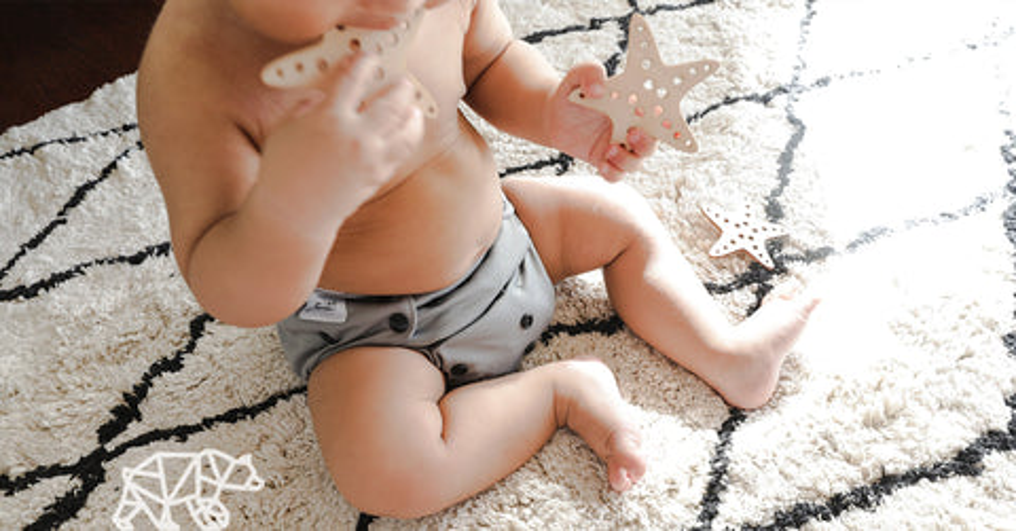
(1) What distance is the star held in hand at 343,47 from the camera at?
1) 114.1 cm
2) 35.1 cm
3) 63.3 cm
4) 19.5 cm
Solution: 3) 63.3 cm
